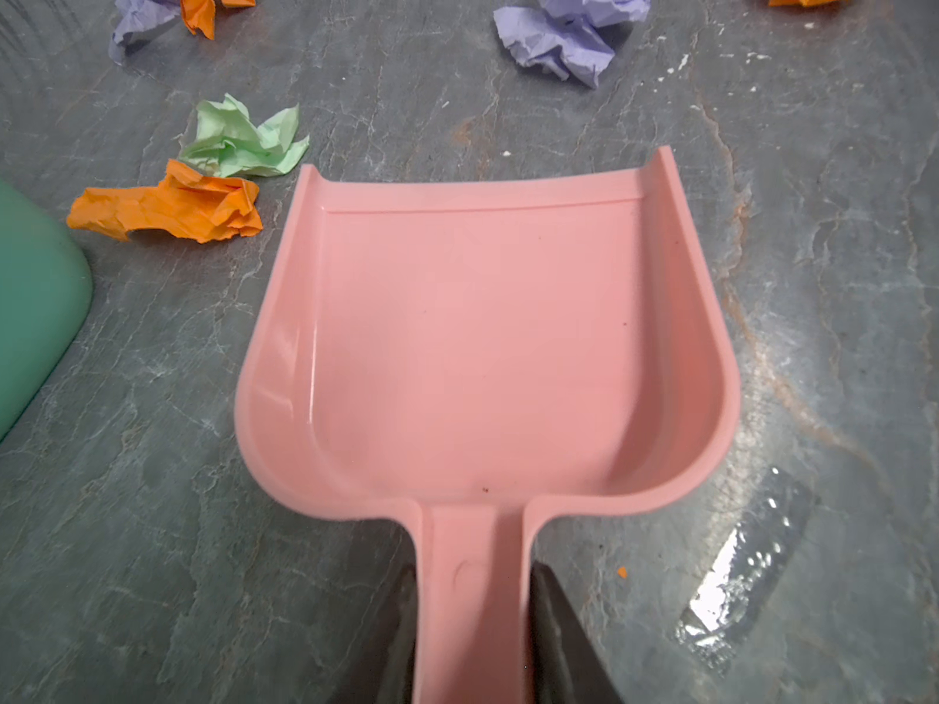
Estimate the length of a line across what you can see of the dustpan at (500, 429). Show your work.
True span ≈ 12.9 cm
Edges: (238, 444), (738, 417)
Span in the image = sqrt((738 - 238)^2 + (444 - 417)^2) = 501 px
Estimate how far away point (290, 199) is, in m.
0.219
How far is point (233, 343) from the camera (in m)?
0.188
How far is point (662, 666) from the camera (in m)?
0.130
